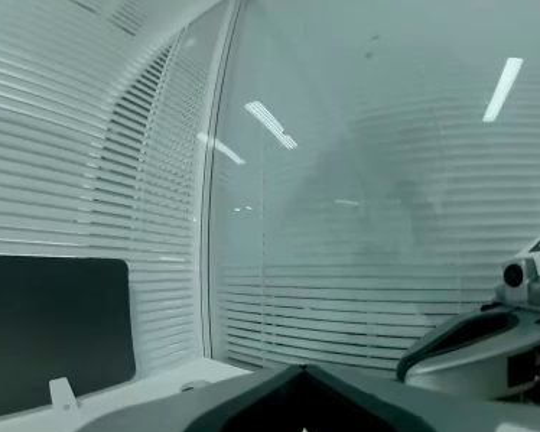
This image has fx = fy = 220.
How far away does the spot at (438,84) sit from the point where this was shot?
=> Approximately 14.7in.
Estimate the camera's range to the spot at (314,335).
=> Approximately 16.5in.
camera to the spot at (230,91) distance pls
=> Approximately 28.9in.
Tell me the distance between the spot at (314,335) and the spot at (224,309).
=> Approximately 10.6in.
Quick one: depth of the spot at (224,309)?
=> Approximately 22.3in.
Give the 3D distance separating the spot at (230,91) and the spot at (221,83).
=> Approximately 2.4in.
Estimate depth: the spot at (377,83).
=> Approximately 17.8in.
